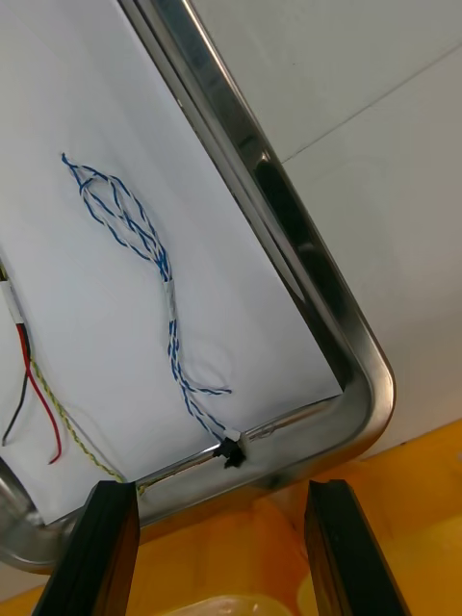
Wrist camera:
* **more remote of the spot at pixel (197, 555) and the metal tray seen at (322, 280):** The spot at pixel (197, 555).
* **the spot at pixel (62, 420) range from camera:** 22.6 cm.
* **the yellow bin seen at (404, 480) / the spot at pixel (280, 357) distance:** 8.6 cm.
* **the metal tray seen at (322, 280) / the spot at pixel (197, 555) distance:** 16.8 cm.
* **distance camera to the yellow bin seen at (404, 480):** 18.7 cm.
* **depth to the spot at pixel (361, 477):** 20.5 cm.
